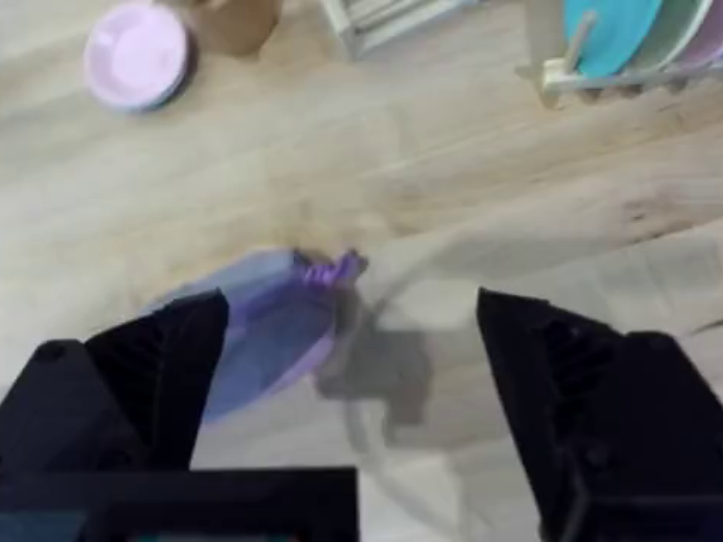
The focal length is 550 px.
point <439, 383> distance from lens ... 35 cm
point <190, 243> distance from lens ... 38 cm
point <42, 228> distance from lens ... 40 cm
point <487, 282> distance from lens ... 35 cm
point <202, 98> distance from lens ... 39 cm
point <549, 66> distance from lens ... 35 cm
